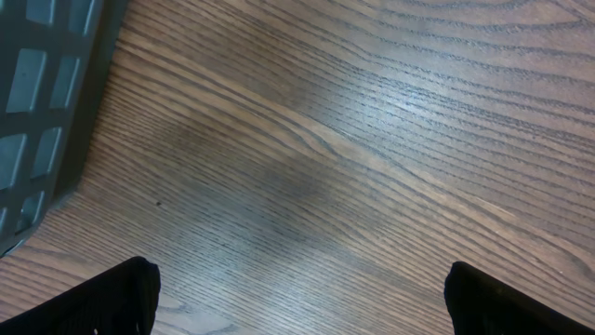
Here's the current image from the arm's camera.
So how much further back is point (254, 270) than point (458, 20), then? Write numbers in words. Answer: Four centimetres.
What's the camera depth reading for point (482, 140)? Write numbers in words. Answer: Nineteen centimetres.
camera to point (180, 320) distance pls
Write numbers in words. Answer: Twenty-three centimetres.
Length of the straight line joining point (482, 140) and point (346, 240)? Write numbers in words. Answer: Eleven centimetres.
